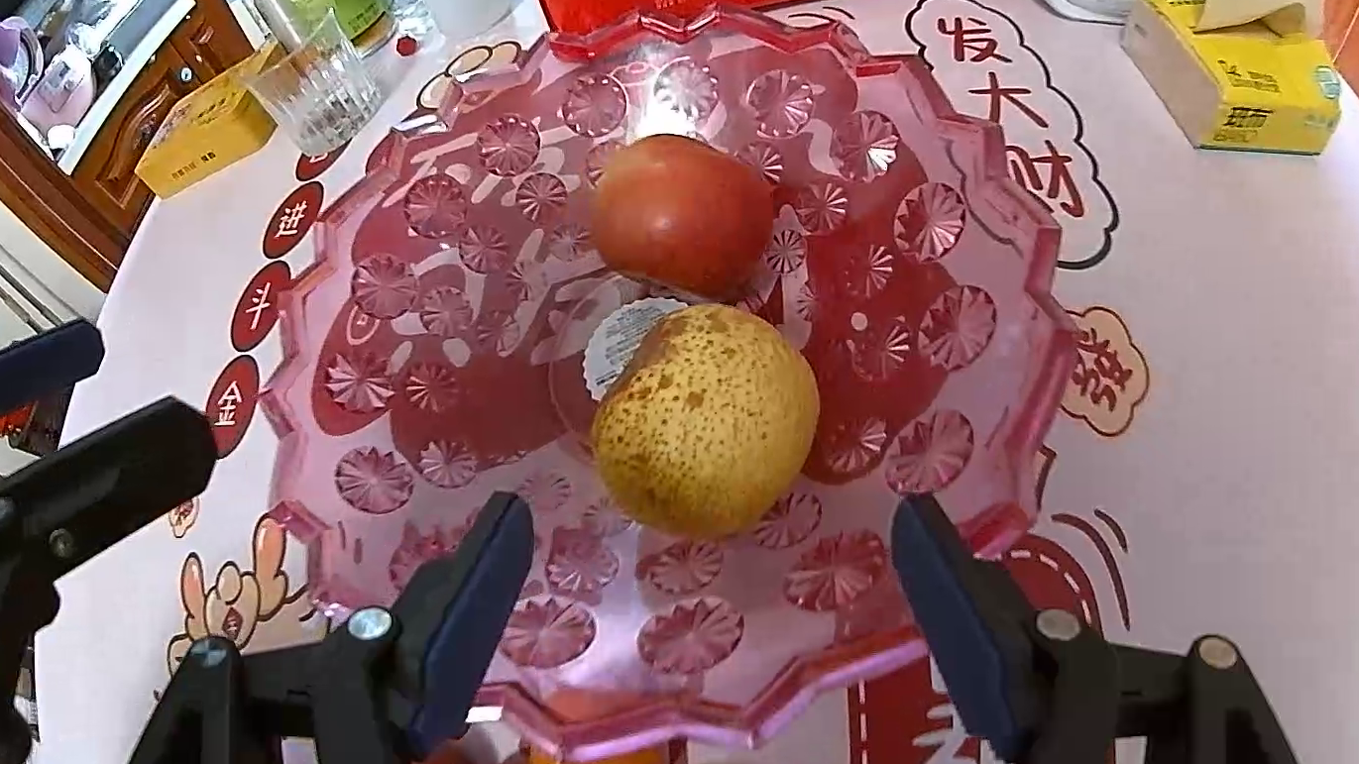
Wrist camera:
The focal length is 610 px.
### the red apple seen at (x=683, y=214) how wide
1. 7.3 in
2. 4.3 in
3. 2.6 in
3

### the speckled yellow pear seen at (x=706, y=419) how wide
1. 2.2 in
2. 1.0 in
1

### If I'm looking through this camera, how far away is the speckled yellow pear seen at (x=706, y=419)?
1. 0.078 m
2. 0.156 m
2

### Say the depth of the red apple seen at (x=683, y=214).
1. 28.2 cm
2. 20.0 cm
2

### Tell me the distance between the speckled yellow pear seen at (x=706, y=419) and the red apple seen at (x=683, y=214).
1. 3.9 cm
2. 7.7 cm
2

